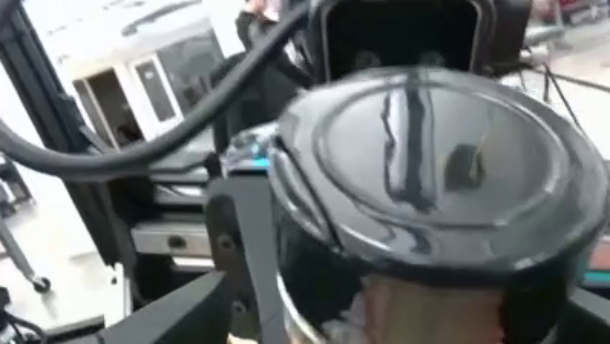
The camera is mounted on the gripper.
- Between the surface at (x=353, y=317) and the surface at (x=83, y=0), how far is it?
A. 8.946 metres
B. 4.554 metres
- B
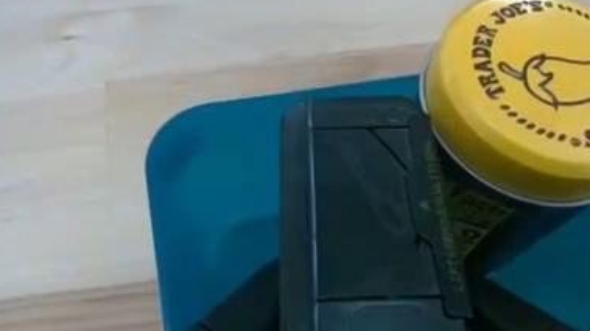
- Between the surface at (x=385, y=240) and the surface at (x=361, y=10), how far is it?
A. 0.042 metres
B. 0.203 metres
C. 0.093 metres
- B
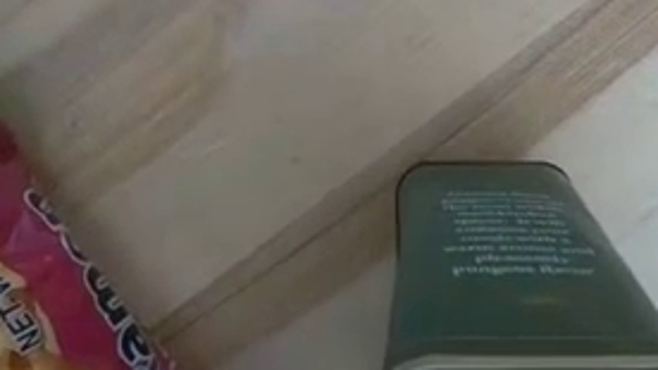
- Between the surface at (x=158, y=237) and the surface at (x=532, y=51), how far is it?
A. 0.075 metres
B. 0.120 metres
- A
